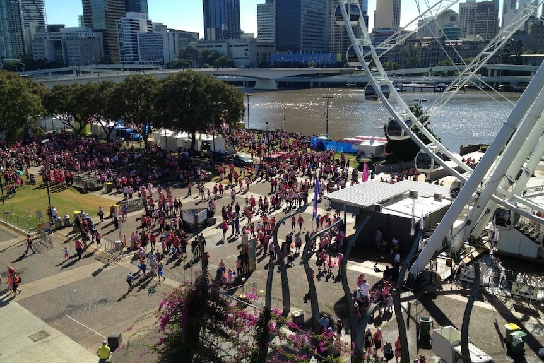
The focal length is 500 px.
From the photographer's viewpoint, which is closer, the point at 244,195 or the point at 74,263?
the point at 74,263

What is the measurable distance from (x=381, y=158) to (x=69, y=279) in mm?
29475

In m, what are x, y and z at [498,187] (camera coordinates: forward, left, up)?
(19.69, -8.85, -0.25)

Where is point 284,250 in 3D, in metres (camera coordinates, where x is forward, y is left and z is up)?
(21.38, -0.55, -2.91)

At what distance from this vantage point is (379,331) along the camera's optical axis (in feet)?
48.0

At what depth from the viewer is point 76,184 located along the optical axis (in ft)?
117

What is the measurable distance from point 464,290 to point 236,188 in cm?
1855

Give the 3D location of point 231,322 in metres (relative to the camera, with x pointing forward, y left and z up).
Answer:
(10.30, 0.82, -2.88)

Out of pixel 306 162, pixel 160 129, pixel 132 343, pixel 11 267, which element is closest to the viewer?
pixel 132 343

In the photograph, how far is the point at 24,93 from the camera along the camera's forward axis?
45438 millimetres

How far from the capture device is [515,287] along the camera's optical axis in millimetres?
17812

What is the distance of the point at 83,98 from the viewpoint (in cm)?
5531

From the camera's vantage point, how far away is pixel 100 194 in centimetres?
3391

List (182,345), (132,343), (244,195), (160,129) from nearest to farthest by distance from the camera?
(182,345), (132,343), (244,195), (160,129)

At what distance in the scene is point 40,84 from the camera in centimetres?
6278

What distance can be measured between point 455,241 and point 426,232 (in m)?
1.66

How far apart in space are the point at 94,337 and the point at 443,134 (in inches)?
2428

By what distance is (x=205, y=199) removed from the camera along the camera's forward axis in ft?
104

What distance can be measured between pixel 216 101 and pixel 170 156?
268 inches

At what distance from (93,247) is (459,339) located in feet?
56.0

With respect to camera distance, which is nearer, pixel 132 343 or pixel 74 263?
pixel 132 343

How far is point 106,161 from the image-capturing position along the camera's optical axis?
4138cm

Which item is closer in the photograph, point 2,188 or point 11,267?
point 11,267
